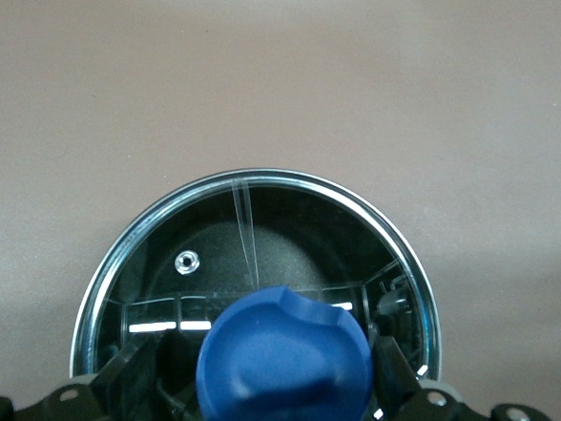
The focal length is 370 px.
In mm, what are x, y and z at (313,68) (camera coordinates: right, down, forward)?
(26, -113, 295)

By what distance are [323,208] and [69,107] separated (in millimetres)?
195

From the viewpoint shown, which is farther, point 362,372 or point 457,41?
point 457,41

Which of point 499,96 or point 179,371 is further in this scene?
point 499,96

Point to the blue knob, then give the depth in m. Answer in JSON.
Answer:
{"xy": [284, 368], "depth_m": 0.126}

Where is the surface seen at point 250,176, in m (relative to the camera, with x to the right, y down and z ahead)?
(-0.015, -0.017, 0.189)

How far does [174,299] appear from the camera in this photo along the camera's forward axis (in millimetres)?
223

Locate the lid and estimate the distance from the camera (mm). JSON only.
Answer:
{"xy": [295, 231], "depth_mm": 242}

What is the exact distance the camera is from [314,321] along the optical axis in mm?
129

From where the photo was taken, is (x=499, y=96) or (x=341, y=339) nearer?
(x=341, y=339)

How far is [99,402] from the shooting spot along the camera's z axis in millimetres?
110

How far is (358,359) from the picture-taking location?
126mm

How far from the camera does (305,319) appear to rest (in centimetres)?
12.9

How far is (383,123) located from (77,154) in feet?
0.75

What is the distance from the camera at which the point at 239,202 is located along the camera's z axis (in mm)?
212

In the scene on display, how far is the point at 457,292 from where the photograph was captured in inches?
11.04

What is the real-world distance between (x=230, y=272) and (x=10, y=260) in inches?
5.60

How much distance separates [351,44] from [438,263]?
7.46 inches

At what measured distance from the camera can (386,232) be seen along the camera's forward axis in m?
0.19
